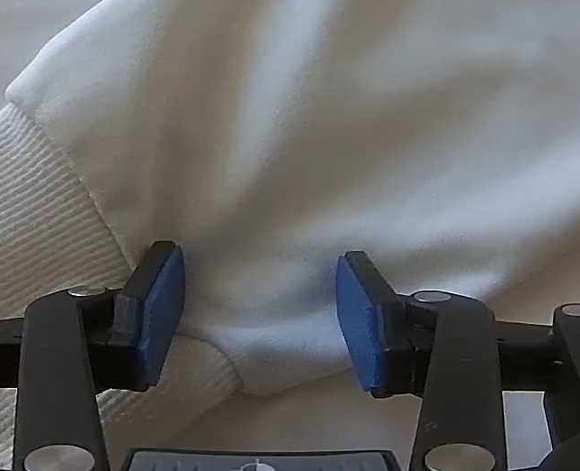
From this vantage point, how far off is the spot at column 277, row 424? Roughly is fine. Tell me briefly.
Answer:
Depth: 154 mm.
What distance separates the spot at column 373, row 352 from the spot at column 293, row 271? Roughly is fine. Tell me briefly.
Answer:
The distance is about 58 mm.
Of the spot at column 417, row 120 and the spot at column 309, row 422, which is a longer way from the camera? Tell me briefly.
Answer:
The spot at column 417, row 120, by depth.
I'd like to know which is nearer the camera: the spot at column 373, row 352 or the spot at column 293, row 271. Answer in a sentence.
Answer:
The spot at column 373, row 352 is closer to the camera.
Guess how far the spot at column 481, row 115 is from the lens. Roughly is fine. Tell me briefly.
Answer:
About 186 mm from the camera.
